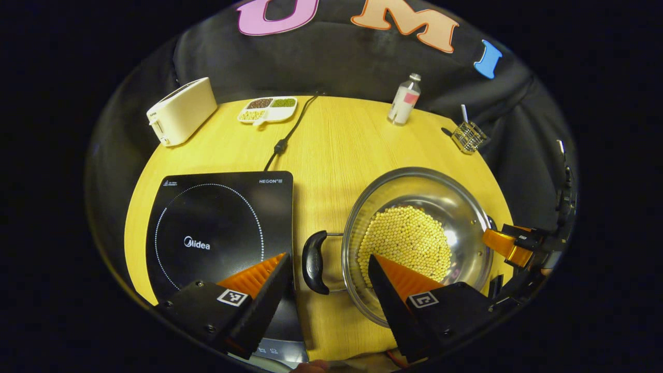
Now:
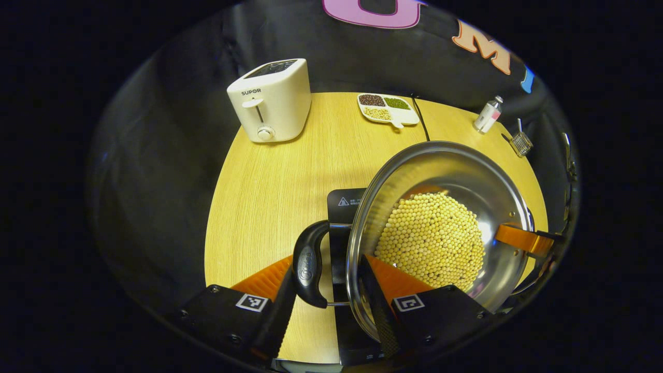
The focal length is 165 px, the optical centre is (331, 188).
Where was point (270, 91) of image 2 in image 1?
[161, 112]
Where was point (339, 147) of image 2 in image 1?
[204, 148]
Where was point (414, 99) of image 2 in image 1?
[316, 97]
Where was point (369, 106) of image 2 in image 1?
[251, 110]
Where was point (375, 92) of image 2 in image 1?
[277, 95]
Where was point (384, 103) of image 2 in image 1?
[268, 105]
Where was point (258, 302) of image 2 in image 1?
on the gripper
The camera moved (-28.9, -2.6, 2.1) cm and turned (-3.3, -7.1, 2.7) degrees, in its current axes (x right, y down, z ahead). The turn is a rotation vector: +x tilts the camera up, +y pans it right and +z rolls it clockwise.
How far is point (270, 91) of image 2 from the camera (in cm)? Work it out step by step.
Same point in image 1: (161, 112)
Lens distortion: too large to triangulate
Depth by eye ≈ 19.4 cm
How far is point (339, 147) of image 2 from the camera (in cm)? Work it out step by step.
Same point in image 1: (204, 148)
Lens distortion: too large to triangulate
Depth by eye ≈ 31.1 cm
